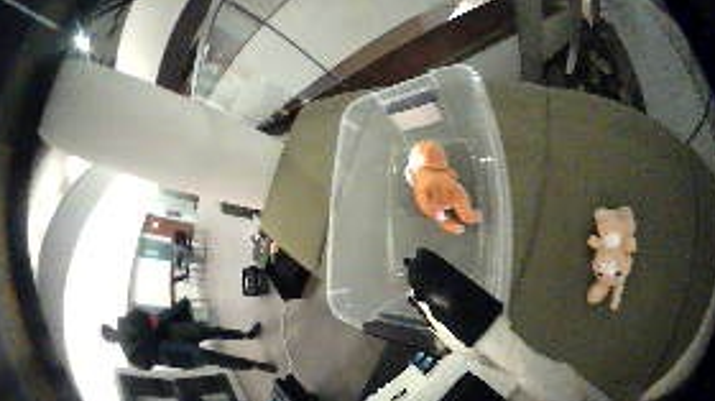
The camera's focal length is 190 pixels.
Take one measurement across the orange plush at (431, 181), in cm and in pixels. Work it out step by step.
True size ≈ 20.6 cm
Opposite edges: (413, 148), (461, 232)
Apparent size = √((461 - 413)² + (232 - 148)²) = 97 px
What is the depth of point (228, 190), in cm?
97.0
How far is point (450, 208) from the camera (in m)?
0.376
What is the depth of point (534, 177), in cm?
34.3
